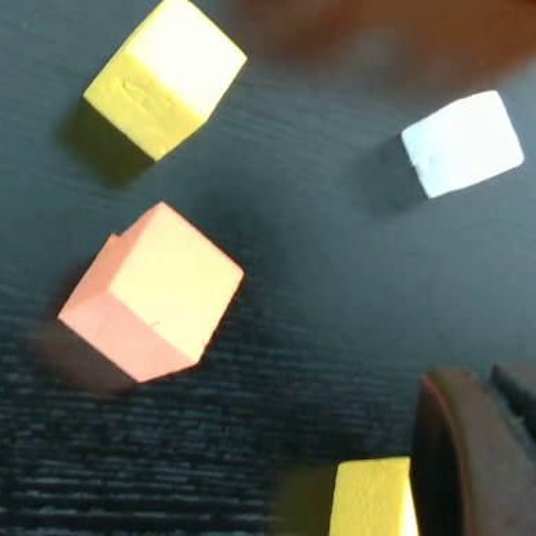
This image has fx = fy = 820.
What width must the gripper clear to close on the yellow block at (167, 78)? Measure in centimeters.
Roughly 5.1 centimeters.
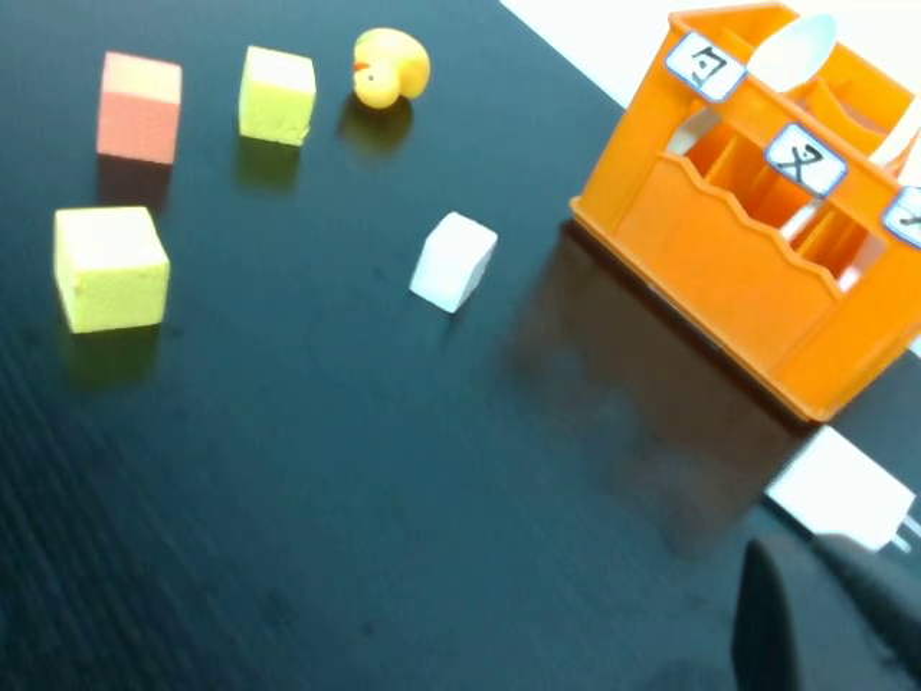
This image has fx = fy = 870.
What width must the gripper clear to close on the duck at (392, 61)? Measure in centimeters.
Roughly 4.9 centimeters.
